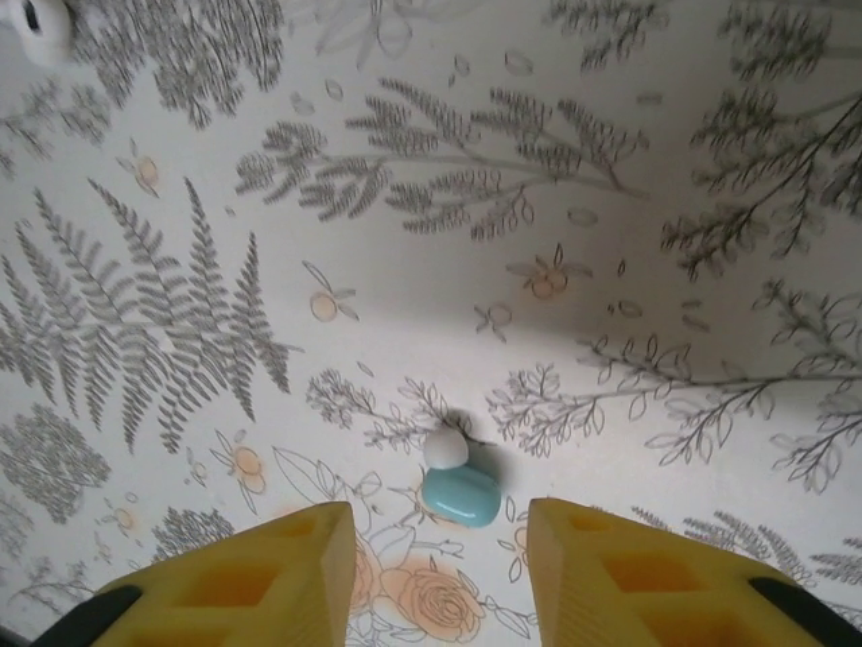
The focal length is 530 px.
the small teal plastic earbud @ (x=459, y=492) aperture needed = 1.7 cm
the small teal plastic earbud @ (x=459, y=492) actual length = 2.6 cm
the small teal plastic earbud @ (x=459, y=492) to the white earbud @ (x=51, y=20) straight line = 18.1 cm
